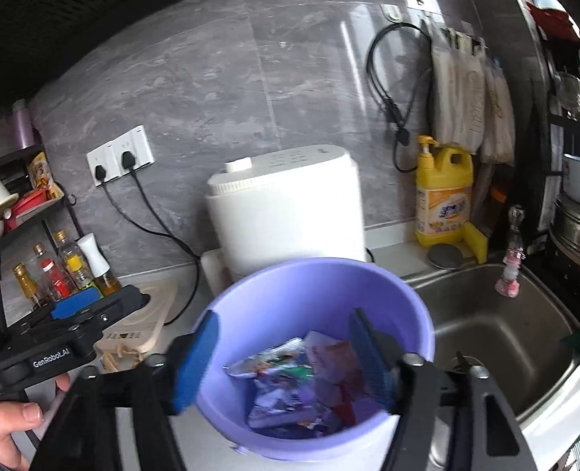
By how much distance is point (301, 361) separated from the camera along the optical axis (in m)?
0.201

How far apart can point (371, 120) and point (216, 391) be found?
1.657ft

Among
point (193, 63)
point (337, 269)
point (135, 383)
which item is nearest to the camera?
point (135, 383)

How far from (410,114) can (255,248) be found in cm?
41.9

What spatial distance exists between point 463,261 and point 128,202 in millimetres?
750

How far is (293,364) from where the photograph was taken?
196 mm

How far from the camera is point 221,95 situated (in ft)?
1.326

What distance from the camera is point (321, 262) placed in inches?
10.02

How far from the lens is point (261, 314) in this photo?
10.27 inches

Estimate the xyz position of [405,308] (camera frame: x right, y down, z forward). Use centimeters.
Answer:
(9.7, 6.0, 18.4)

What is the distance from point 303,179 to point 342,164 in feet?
0.169

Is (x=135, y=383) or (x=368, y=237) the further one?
(x=368, y=237)

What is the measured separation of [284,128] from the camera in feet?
1.454

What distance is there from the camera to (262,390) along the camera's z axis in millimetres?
204

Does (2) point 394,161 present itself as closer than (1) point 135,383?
No

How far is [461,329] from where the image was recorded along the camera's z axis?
1.428 ft

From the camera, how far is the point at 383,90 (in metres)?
0.404

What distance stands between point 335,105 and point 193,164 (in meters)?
0.305

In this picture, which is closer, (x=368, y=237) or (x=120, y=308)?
(x=120, y=308)

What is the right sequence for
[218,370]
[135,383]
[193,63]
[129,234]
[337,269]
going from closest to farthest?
[135,383], [218,370], [337,269], [193,63], [129,234]

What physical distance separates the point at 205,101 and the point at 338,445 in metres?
0.520

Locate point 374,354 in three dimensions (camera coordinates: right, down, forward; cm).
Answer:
(3.2, 4.4, 8.0)

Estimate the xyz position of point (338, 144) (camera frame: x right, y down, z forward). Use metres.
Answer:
(0.097, -0.181, 0.462)
